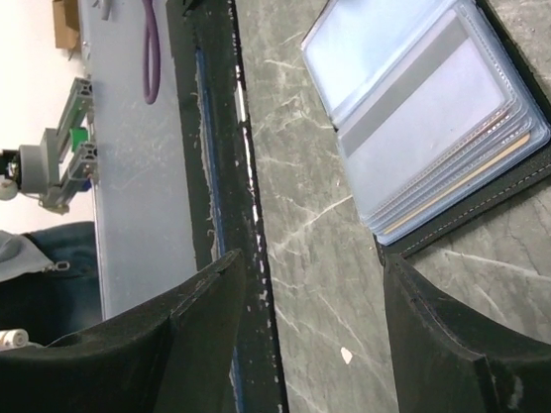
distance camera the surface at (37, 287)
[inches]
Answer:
41.7 inches
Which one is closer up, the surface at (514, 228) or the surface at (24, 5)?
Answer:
the surface at (514, 228)
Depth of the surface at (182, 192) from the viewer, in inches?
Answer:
17.9 inches
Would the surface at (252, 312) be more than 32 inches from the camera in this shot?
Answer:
no
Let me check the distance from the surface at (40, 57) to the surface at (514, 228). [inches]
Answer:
116.9 inches
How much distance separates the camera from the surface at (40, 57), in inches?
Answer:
103.3 inches
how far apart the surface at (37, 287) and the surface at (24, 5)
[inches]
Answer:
90.2 inches
